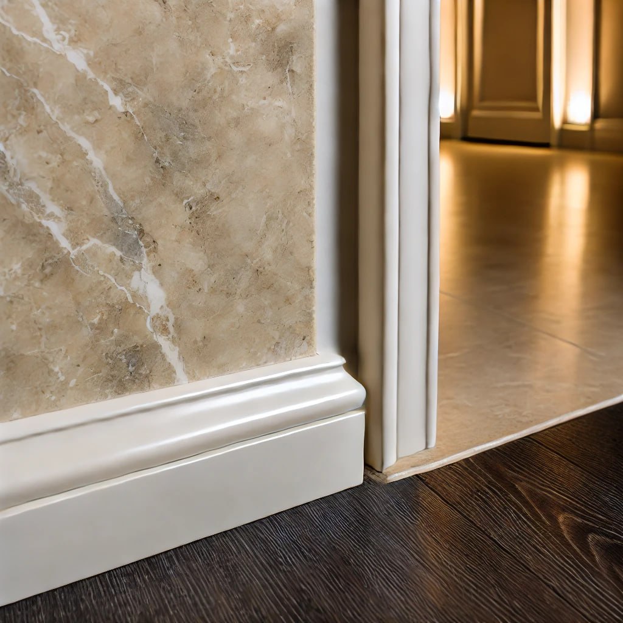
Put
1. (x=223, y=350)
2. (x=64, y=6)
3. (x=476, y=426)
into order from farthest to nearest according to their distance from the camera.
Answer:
(x=476, y=426)
(x=223, y=350)
(x=64, y=6)

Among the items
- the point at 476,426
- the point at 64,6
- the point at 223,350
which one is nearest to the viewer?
the point at 64,6

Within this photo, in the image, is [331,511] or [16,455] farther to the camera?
[331,511]

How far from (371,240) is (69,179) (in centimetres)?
41

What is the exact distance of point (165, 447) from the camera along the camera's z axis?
2.92ft

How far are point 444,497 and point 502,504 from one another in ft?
0.26

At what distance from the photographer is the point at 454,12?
391 inches

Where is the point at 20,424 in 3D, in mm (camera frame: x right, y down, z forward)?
(-328, 128, 828)

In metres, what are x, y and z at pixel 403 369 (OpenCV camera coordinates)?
(0.14, 0.09, 1.08)

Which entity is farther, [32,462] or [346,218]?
[346,218]

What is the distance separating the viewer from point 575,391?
4.65 feet

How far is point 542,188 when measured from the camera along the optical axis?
5.00 metres

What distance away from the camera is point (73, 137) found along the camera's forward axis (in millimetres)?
805

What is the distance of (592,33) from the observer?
26.3 feet

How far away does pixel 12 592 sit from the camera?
82cm

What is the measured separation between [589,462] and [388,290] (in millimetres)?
426

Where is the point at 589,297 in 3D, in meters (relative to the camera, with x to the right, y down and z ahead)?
(0.82, -0.04, 2.15)

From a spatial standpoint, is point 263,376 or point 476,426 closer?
point 263,376

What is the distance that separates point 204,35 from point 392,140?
28 centimetres

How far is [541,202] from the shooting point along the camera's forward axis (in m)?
4.30

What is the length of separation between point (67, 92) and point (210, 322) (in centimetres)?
32

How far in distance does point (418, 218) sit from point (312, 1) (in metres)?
0.32

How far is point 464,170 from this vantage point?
251 inches
